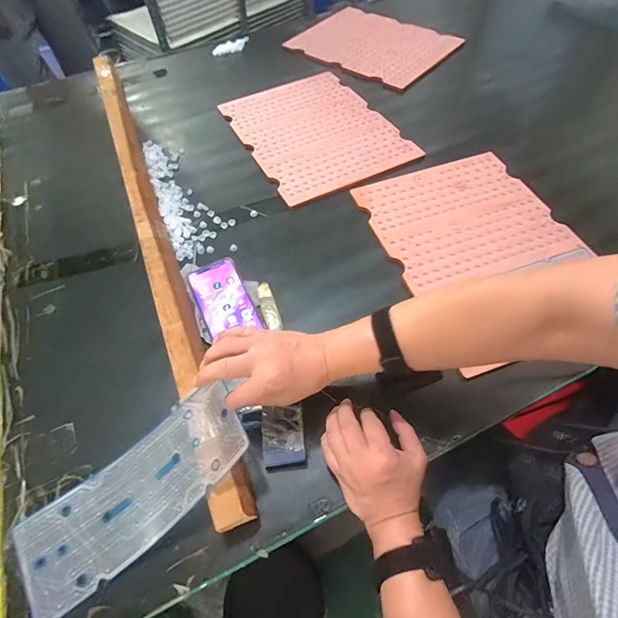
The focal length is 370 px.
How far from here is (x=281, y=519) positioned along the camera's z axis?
0.403 m

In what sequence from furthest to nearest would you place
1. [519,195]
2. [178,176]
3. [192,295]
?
[178,176] > [519,195] > [192,295]

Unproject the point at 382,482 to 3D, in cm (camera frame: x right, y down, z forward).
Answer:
(7.3, 17.4, 36.9)

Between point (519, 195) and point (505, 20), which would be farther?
point (505, 20)

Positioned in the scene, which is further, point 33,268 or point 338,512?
point 33,268

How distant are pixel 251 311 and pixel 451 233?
346mm

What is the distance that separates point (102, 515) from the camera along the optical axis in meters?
0.406

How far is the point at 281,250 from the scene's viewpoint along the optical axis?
0.605 metres

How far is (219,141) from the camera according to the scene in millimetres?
778

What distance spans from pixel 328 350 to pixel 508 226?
41.5cm

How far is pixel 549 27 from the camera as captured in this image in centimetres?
93.9

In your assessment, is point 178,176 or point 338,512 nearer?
point 338,512

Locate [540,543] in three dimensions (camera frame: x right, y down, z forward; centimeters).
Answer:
(22.8, 23.1, 36.3)

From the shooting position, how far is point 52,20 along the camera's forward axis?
4.063 feet

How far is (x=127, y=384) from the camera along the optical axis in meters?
0.497

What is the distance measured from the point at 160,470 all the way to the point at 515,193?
2.238 feet

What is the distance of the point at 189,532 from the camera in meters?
0.393

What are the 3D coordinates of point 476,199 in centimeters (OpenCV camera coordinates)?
(28.8, -18.8, 63.4)

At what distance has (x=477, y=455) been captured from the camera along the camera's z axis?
1.613ft

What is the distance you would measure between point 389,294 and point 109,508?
452 mm

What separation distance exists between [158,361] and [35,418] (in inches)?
6.23

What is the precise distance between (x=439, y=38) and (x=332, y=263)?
2.294ft

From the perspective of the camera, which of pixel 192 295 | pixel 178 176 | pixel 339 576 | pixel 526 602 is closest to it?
pixel 526 602
